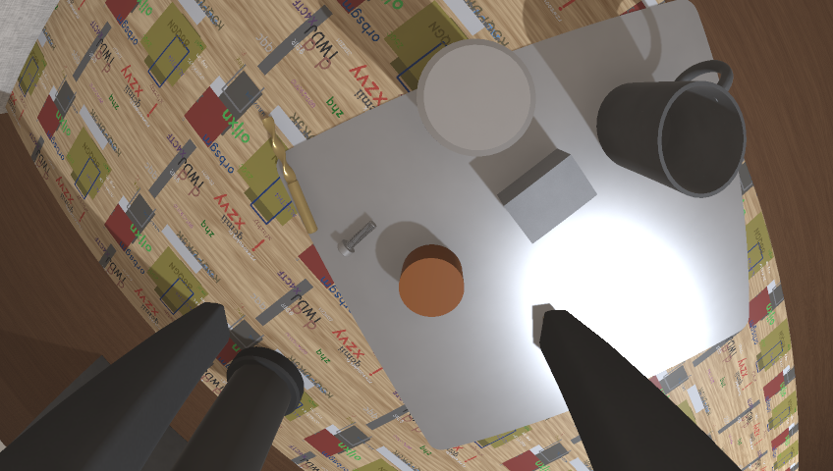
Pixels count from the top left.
distance left right from fingers to the cylinder at (431, 281)?
right 2.1 centimetres
find the forward offset of the drill bit from the fingertips along the gripper's axis
about 25.2 centimetres
Say whether the arm needs to shift left or right to align with the drill bit.
left
